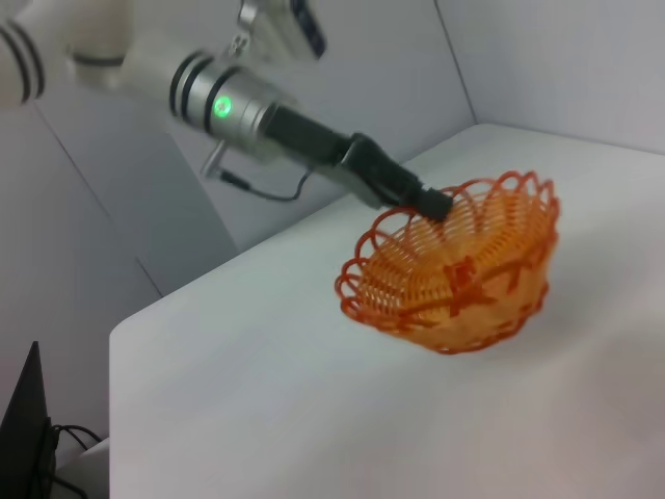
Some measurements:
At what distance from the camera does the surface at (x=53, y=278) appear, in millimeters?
Approximately 1208 mm.
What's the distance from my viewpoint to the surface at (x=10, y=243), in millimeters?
Depth: 1168 mm.
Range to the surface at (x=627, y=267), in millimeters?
Looks like 483 mm.
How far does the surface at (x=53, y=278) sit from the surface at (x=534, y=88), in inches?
Somewhere around 36.7 in.
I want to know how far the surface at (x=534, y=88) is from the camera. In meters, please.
Roughly 0.750 m from the viewpoint.
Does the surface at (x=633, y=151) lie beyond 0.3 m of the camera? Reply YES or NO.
YES
